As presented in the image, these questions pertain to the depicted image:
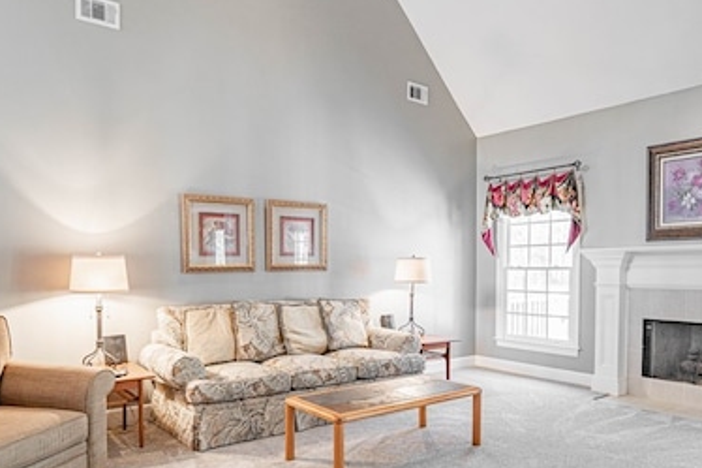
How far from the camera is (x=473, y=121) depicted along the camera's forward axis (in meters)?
6.91

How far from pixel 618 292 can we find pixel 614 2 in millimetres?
2554

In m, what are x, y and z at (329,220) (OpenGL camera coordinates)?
(-0.21, 0.12, -5.82)

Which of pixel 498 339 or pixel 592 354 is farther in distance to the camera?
pixel 498 339

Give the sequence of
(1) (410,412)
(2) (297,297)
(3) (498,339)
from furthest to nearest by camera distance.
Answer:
(3) (498,339) > (2) (297,297) > (1) (410,412)

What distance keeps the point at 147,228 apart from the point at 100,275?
0.78 m

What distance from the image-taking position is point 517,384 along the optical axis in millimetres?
5790

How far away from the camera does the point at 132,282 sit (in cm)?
462

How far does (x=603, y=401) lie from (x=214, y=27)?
480cm

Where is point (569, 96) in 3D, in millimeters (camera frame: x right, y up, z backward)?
(2215, 1363, -5859)

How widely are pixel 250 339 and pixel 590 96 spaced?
402 centimetres

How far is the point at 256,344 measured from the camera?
476 centimetres

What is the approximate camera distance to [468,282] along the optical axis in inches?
274

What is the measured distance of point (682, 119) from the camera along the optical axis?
511cm

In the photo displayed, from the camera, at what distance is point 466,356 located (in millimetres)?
6889

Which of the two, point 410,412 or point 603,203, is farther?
point 603,203

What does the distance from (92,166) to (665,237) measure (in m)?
4.92

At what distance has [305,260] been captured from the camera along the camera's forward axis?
5.62 m

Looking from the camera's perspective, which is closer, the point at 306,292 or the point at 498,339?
the point at 306,292

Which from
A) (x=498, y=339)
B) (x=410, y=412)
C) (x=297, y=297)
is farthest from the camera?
(x=498, y=339)

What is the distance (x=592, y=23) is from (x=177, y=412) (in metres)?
4.74

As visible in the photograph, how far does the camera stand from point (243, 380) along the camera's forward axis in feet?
13.0

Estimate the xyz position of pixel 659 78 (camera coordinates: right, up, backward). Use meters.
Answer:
(2.77, 1.37, -5.18)
